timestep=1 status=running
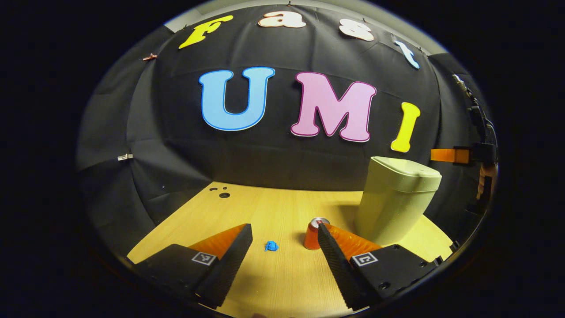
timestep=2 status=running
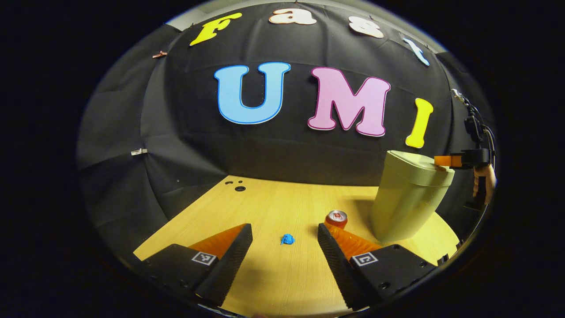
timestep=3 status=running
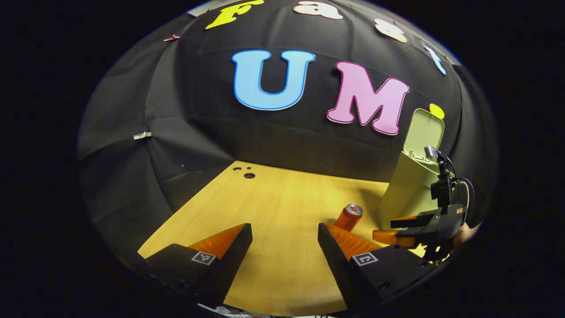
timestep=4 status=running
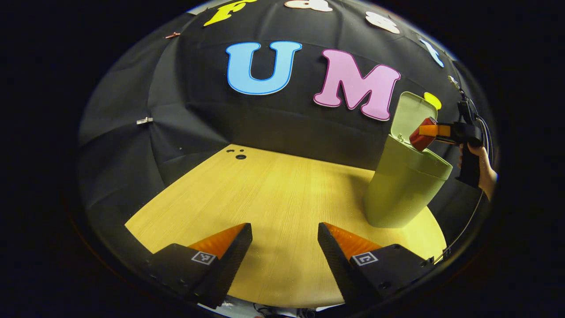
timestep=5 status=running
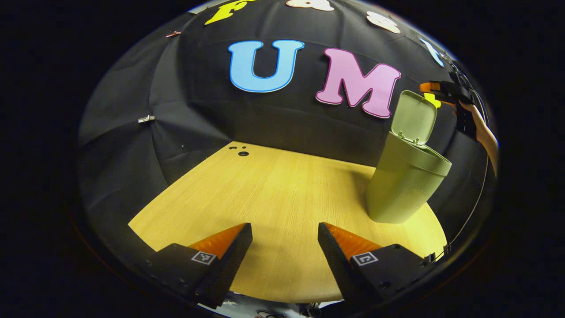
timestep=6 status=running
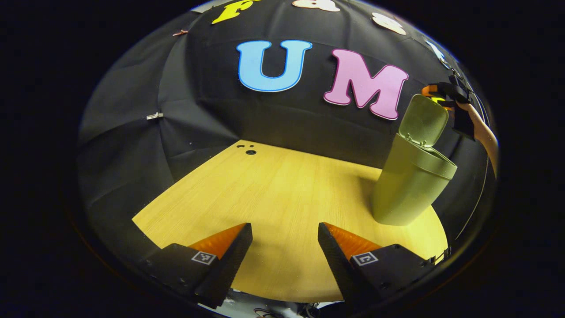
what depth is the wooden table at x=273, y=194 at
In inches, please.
Approximately 17.9 inches.

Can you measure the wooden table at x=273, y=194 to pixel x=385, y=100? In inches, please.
Approximately 25.4 inches.

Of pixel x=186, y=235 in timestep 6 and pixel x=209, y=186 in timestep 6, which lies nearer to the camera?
Pixel x=186, y=235 in timestep 6.

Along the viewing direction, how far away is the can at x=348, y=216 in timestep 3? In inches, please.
Approximately 12.7 inches.

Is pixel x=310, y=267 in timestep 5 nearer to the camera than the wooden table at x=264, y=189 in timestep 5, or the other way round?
Pixel x=310, y=267 in timestep 5.

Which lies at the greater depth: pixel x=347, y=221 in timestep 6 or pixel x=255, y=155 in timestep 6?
Pixel x=255, y=155 in timestep 6.

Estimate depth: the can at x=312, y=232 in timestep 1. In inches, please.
Approximately 12.4 inches.

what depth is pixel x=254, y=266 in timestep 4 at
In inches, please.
Approximately 8.9 inches.

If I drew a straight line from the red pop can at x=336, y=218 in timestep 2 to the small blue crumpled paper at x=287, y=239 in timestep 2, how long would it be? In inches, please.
Approximately 5.9 inches.

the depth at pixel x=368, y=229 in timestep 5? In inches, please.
Approximately 13.1 inches.

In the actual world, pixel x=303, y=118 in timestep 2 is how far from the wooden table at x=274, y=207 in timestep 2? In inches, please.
Approximately 16.7 inches.

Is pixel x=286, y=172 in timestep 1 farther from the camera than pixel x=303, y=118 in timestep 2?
Yes.

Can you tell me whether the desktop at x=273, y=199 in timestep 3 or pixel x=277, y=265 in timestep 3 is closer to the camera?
Pixel x=277, y=265 in timestep 3.

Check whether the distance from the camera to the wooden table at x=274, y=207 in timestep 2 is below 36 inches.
Yes.

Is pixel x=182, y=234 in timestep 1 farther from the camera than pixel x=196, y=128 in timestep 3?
No.

